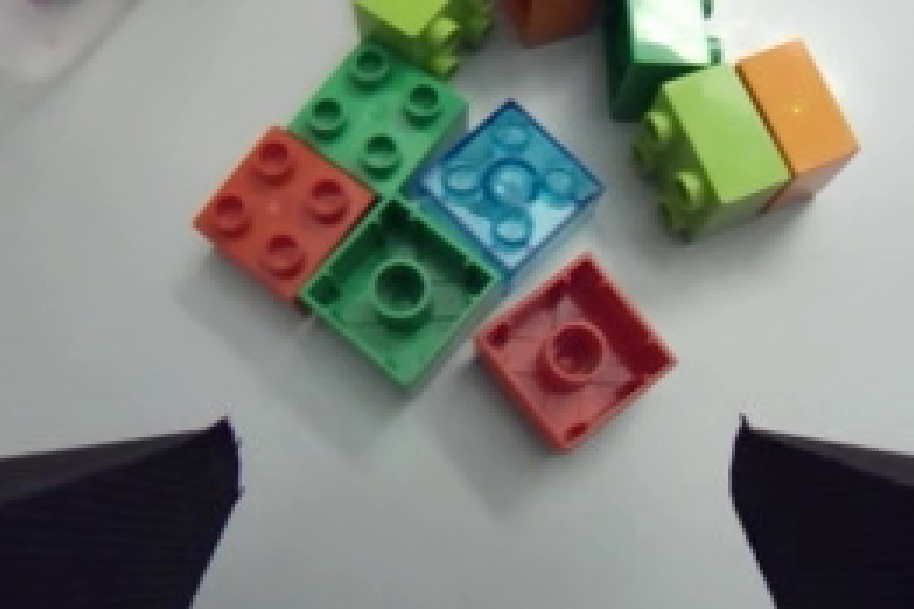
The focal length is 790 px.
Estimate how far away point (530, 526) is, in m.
0.175
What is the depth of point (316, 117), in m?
0.181
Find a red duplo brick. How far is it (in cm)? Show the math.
Pixel: (572, 355)
Endpoints: (527, 298), (618, 410)
Apparent span = sqrt((618 - 527)^2 + (410 - 298)^2) = 144 px
Physical span ≈ 3.3 cm
Distance from the camera = focal length * physical span / apparent span = 790 * 3.3 / 144 = 18.1 cm
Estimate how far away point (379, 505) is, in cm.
17.6
